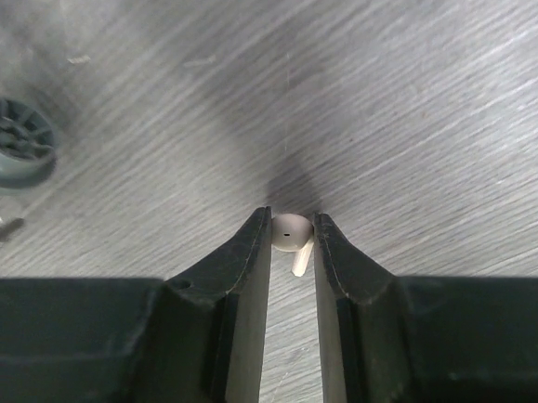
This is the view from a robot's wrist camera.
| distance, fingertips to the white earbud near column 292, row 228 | 4mm. |
